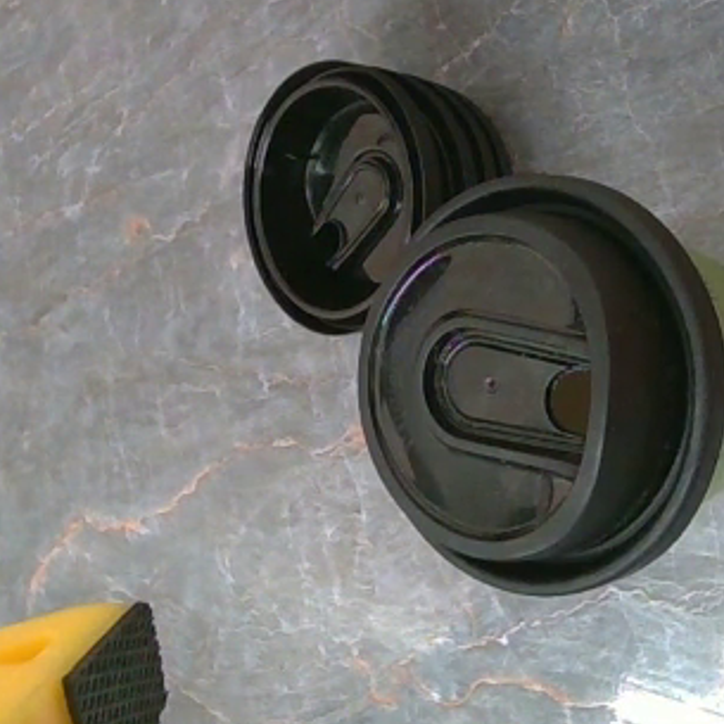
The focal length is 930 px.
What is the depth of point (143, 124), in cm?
46.9
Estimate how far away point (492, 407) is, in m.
0.19
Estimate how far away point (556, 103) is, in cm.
32.7
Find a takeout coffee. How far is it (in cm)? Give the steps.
Pixel: (561, 385)
Edges: (418, 238), (693, 514)
Apparent span = √((693 - 418)² + (514 - 238)²) = 390 px
Real span ≈ 8.2 cm
Distance = focal length · real span / apparent span = 930 · 8.2 / 390 = 19.6 cm
